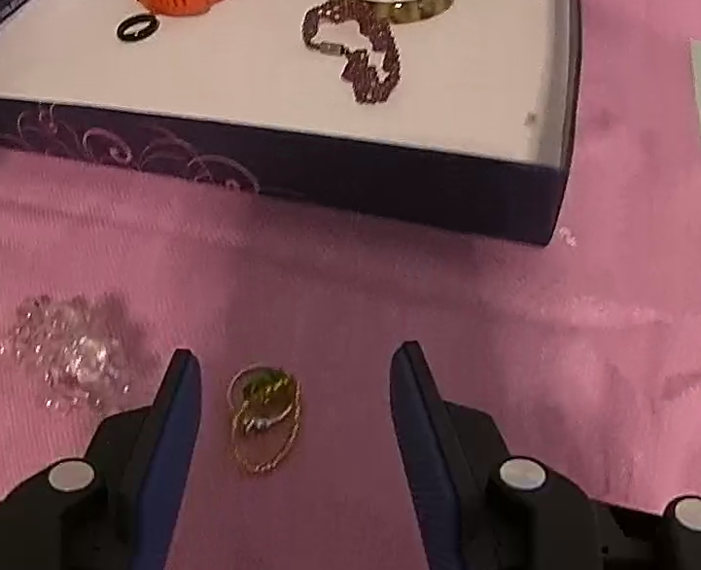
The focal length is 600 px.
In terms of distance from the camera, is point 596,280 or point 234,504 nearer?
point 234,504

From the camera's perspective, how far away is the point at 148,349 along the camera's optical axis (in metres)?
0.165

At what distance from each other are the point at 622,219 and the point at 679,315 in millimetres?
39

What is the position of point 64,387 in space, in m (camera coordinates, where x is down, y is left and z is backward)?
(0.032, 0.082, -0.158)

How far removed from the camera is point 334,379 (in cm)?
15.6

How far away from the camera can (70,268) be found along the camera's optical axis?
0.185 metres

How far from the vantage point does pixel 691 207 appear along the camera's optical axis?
0.178 m

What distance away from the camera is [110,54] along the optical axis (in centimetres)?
26.6

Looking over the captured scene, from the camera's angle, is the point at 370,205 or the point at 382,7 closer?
the point at 370,205

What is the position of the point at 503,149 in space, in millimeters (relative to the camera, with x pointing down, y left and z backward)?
(-46, -54, -201)

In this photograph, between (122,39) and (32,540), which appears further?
(122,39)

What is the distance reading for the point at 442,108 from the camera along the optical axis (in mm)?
217

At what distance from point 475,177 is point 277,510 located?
0.331ft

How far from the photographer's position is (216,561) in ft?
0.420

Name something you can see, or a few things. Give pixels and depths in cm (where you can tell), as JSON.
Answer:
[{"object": "clear bead bracelet", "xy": [76, 353]}, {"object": "dark blue tray", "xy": [251, 168], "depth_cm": 18.8}, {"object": "dark red bracelet", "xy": [358, 47]}, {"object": "gold ring", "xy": [262, 407]}, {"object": "black ring", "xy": [136, 27]}]

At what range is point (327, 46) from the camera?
24.2 centimetres

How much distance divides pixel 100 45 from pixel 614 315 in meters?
0.269

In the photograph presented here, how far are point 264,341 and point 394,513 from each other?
60 mm
